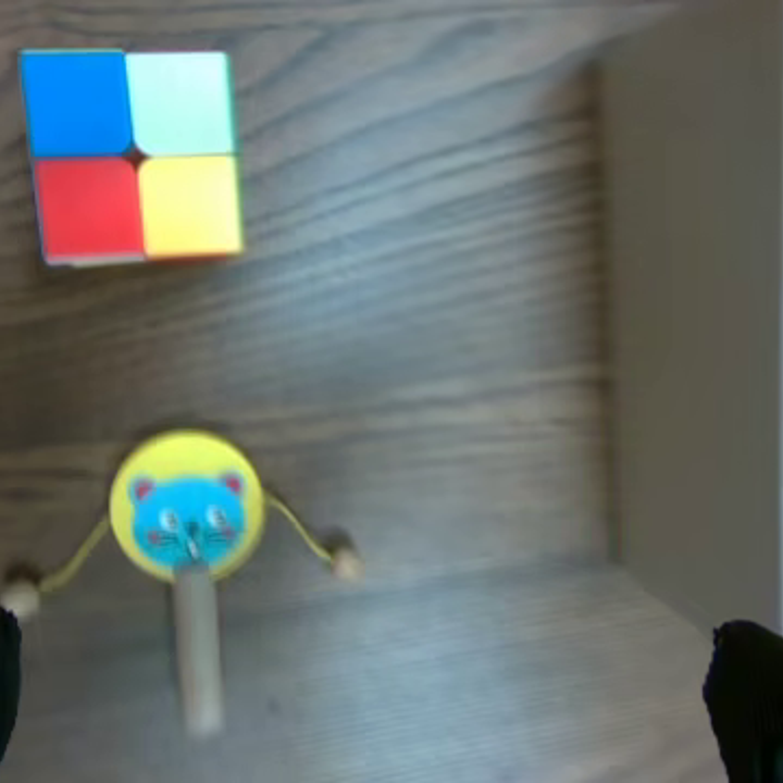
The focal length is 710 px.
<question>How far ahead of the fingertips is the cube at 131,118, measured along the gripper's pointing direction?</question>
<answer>~113 mm</answer>
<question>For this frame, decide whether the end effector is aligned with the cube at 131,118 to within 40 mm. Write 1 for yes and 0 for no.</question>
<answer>0</answer>
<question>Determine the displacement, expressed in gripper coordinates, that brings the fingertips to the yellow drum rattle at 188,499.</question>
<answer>left: 58 mm, down: 61 mm, forward: 122 mm</answer>
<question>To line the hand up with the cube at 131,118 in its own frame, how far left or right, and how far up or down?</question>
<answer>left: 57 mm, up: 57 mm</answer>
